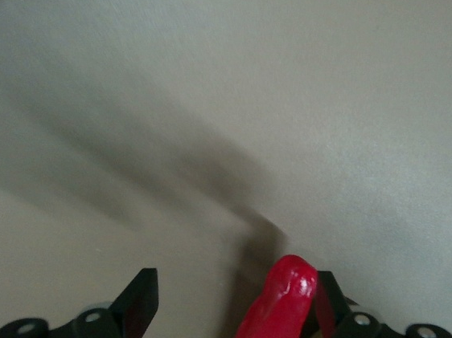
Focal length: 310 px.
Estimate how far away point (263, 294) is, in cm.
19.5
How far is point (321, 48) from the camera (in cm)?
18.6
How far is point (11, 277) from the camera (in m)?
0.208
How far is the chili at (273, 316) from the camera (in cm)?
19.7
